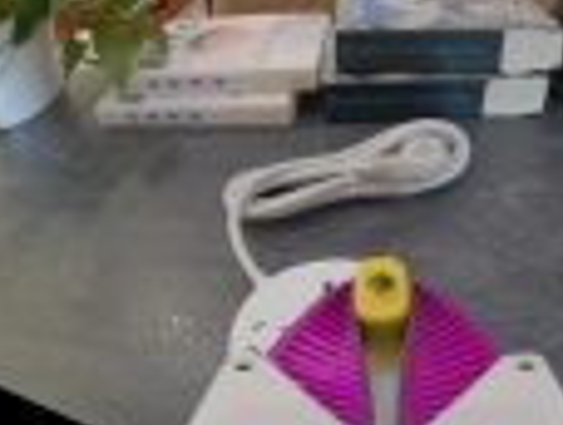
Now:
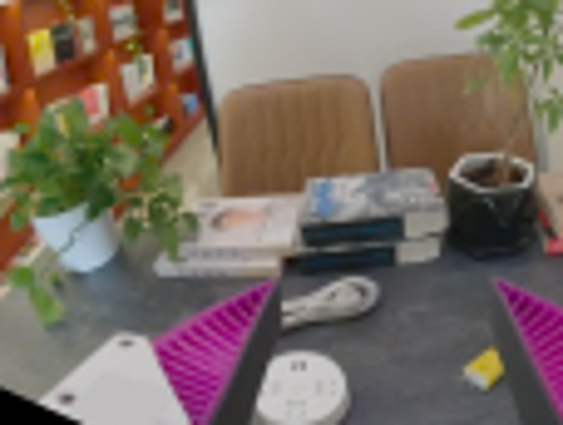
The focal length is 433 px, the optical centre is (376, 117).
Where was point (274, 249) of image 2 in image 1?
[285, 76]
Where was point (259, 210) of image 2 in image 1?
[264, 27]
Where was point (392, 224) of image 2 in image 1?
[484, 46]
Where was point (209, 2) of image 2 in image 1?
out of view
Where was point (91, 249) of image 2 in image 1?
[18, 92]
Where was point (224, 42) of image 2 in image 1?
out of view
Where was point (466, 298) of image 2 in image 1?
out of view
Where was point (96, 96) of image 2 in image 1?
out of view
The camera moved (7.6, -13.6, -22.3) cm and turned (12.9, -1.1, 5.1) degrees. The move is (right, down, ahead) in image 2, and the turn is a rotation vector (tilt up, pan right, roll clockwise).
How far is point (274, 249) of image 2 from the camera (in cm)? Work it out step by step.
Match in image 1: (285, 76)
Lens distortion: too large to triangulate
Depth by eye: about 59.8 cm
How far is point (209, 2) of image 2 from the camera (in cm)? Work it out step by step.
Match in image 1: out of view, so can't triangulate
Depth by eye: about 155.1 cm
